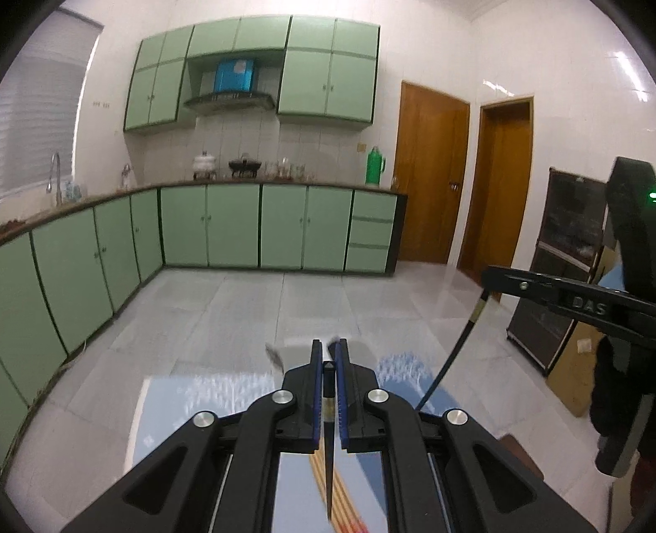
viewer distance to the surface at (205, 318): 1.44 m
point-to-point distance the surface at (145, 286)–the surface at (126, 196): 0.76 m
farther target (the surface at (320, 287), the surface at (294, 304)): The surface at (320, 287)
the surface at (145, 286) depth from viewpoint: 1.69 m
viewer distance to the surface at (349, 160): 2.40 m
